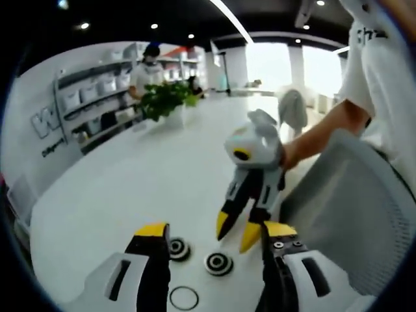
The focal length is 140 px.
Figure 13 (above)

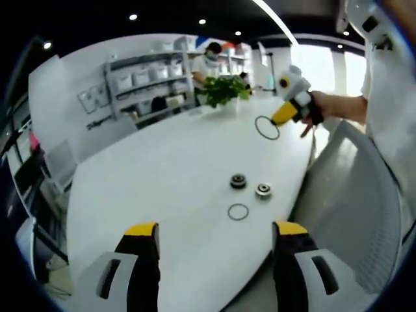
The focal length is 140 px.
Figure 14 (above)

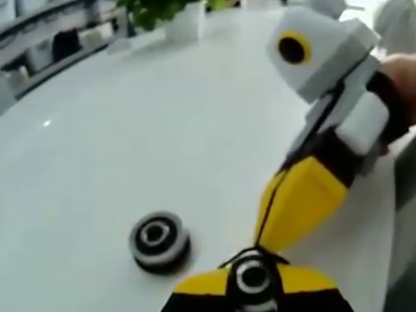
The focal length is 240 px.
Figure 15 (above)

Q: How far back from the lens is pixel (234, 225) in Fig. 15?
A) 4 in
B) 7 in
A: B
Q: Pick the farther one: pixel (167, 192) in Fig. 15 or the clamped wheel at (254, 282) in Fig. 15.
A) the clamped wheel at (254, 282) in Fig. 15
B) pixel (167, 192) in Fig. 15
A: B
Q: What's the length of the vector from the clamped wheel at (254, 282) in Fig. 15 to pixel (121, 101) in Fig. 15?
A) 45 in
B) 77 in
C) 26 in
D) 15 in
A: D
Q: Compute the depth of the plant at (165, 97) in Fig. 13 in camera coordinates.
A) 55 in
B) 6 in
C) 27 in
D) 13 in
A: C
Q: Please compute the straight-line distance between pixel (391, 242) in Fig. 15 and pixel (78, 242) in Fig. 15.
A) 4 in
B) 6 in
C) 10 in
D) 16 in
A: C
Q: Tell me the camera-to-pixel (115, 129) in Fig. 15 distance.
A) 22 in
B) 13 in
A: B
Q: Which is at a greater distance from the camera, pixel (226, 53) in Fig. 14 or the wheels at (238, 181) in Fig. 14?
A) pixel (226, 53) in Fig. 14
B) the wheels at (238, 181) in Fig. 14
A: A
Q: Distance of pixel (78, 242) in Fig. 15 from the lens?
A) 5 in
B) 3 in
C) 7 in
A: C
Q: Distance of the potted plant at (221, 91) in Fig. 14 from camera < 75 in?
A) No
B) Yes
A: B
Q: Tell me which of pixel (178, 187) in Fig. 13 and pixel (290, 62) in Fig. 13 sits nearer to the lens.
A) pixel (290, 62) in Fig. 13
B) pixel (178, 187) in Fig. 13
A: B
